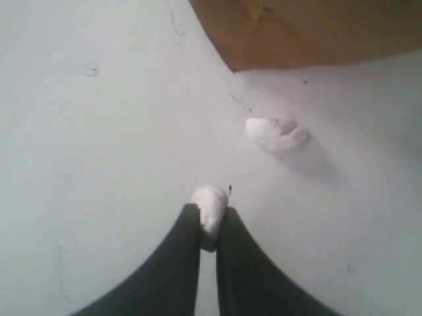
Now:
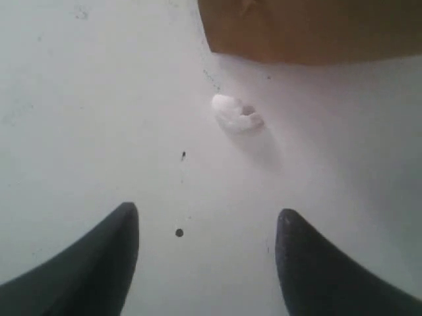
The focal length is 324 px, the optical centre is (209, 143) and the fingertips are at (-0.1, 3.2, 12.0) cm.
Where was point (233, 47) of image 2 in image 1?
[253, 63]
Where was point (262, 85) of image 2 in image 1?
[299, 93]
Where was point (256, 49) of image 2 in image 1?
[280, 59]
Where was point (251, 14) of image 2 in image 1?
[265, 25]
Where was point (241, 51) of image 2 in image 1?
[264, 64]
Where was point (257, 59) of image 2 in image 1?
[285, 67]
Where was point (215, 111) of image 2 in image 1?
[251, 137]
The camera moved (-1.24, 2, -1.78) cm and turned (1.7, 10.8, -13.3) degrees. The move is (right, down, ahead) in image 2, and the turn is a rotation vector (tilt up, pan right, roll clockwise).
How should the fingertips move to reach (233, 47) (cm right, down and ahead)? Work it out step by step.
Match in image 1: (253, 63)
Lens distortion: small
Without the rotation = (253, 63) rotated by (-1.7, -10.8, 13.3) degrees = (208, 79)
Disparity in y = 79 - 47 = 32 px
Pixels from centre = 79 - 143 = -64 px
Depth = (focal length × move down - pixels from centre × move ahead) / disparity = (324 × 2 - (-64) × (-1.78)) / 32 = (648 - 113.92) / 32 = 534.08 / 32 = 16.7 cm
Right of the camera = (x - centre x) × depth / focal length = (233 - 209) × 16.7 / 324 = 1.2 cm
Down from the camera = (y - centre y) × depth / focal length = (47 - 143) × 16.7 / 324 = -4.9 cm
From the fingertips = (right, down, depth) - fingertips = (1.2, -4.9, 16.7) - (-0.1, 3.2, 12.0) = (1.3, -8.1, 4.7) cm
Would the fingertips close on that exact spot? no
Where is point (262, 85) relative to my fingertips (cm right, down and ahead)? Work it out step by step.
Match in image 1: (299, 93)
Lens distortion: small
Without the rotation = (299, 93) rotated by (-1.7, -10.8, 13.3) degrees = (244, 119)
Disparity in y = 119 - 85 = 34 px
Pixels from centre = 119 - 143 = -24 px
Depth = (focal length × move down - pixels from centre × move ahead) / disparity = (324 × 2 - (-24) × (-1.78)) / 34 = (648 - 42.72) / 34 = 605.28 / 34 = 17.8 cm
Right of the camera = (x - centre x) × depth / focal length = (262 - 209) × 17.8 / 324 = 2.9 cm
Down from the camera = (y - centre y) × depth / focal length = (85 - 143) × 17.8 / 324 = -3.2 cm
From the fingertips = (right, down, depth) - fingertips = (2.9, -3.2, 17.8) - (-0.1, 3.2, 12.0) = (3.0, -6.4, 5.8) cm
Would the fingertips close on that exact spot? no
